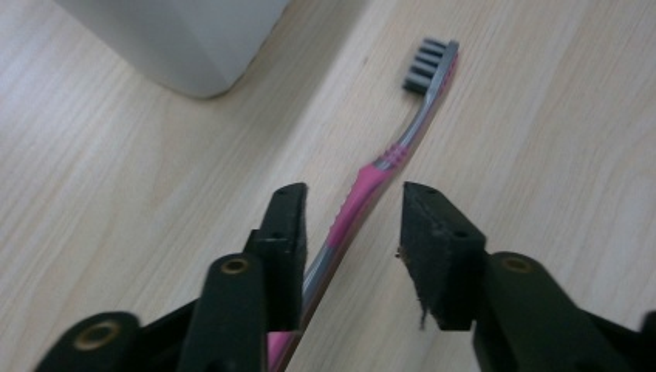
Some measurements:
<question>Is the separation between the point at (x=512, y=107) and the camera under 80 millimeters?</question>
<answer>No.</answer>
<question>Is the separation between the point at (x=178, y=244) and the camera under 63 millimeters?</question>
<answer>No.</answer>
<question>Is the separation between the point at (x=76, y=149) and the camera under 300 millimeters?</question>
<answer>Yes.</answer>
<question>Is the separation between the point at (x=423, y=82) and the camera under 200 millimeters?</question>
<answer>Yes.</answer>
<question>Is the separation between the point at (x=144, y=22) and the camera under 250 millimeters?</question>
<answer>Yes.</answer>
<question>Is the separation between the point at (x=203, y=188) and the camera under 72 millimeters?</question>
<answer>No.</answer>
